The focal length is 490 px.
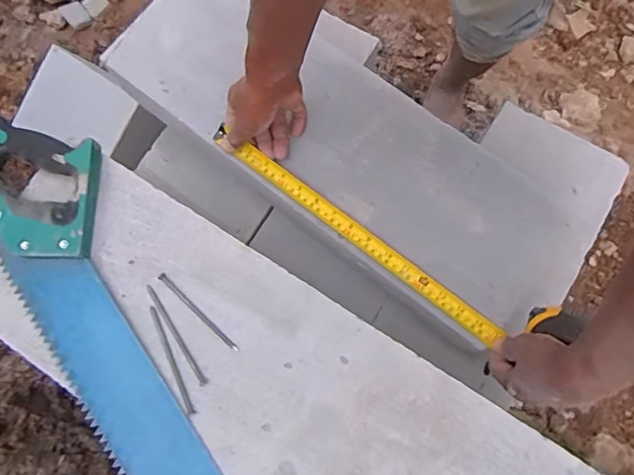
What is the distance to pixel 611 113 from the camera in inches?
41.95

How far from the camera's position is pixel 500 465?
425 millimetres

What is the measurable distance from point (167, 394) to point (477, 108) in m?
0.89

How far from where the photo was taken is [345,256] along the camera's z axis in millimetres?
682

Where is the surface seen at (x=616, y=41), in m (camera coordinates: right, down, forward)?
(0.674, -0.441, 1.100)

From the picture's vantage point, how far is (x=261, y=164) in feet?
1.94

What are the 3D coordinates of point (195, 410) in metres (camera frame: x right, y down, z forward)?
(-0.111, 0.158, 0.443)

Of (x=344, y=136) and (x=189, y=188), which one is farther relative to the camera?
(x=189, y=188)

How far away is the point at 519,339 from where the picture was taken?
18.83 inches

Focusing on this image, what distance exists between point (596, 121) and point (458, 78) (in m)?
0.36

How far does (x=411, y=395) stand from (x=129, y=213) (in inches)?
12.67

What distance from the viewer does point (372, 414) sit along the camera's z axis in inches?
17.21

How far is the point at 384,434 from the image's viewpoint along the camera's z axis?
433 millimetres

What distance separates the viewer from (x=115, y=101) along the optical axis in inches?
40.68

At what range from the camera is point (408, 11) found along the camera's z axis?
3.553 feet

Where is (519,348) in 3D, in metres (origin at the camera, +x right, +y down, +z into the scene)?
(0.195, 0.107, 0.469)

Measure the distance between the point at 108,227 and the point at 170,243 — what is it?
0.217 feet

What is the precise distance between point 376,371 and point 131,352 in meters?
0.23

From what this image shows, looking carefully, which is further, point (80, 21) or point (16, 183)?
point (80, 21)

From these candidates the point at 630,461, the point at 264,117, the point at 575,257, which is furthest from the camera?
the point at 630,461

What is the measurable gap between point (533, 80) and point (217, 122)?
0.79 meters

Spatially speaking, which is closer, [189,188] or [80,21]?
[189,188]

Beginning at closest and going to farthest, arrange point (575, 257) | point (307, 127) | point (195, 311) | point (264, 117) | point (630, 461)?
point (195, 311) → point (264, 117) → point (307, 127) → point (575, 257) → point (630, 461)
